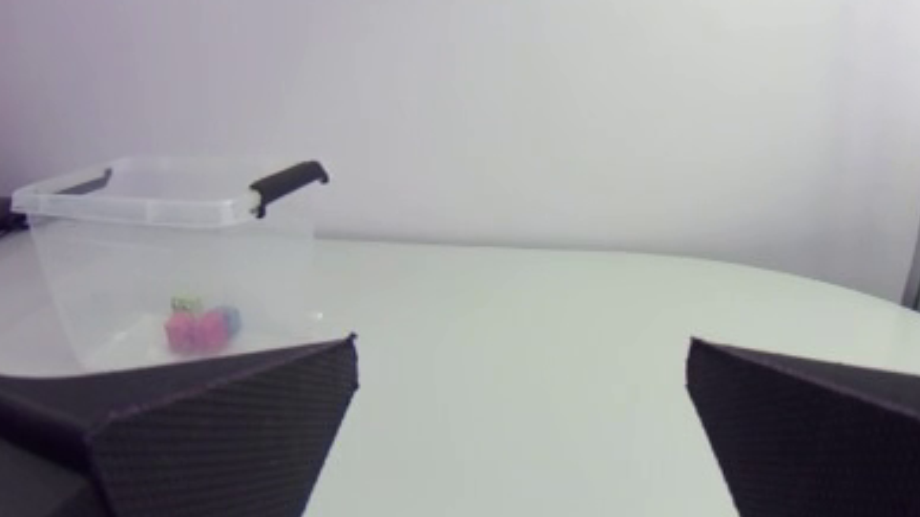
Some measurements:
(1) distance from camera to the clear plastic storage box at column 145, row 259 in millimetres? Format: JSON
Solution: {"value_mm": 328}
